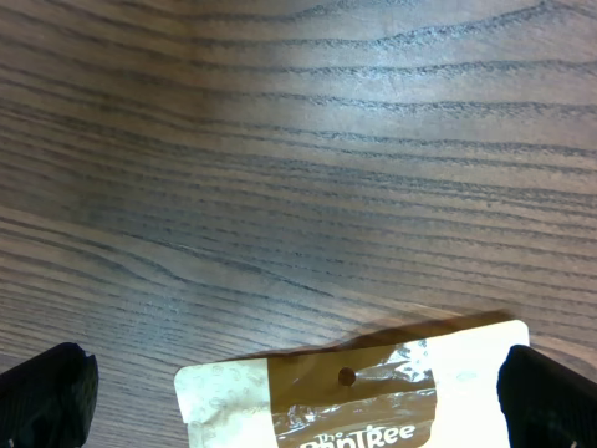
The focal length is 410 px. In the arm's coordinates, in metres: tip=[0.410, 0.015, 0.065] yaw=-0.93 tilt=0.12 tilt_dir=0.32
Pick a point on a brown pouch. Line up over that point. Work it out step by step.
Brown pouch: pixel (404, 393)
Where the gripper would land: (274, 249)
Gap right in the picture ≈ 0.055 m
Gap up in the picture ≈ -0.060 m
Picture right, in the arm's axes = (cos(yaw), sin(yaw)) = (cos(-0.93), sin(-0.93)) = (0.598, -0.802)
Picture up, in the arm's axes = (-sin(yaw), cos(yaw)) = (0.802, 0.598)
Move = gap right * picture right + gap up * picture up = 0.055 * (0.598, -0.802) + (-0.060) * (0.802, 0.598) = (-0.015, -0.080) m
Target = tip + move = (0.410, 0.015) + (-0.015, -0.080) = (0.395, -0.065) m
Length of the move = sqrt((-0.015)^2 + (-0.080)^2) = 0.081 m
Lined up already (within 0.02 m)? 0.081 >= 0.02, so no
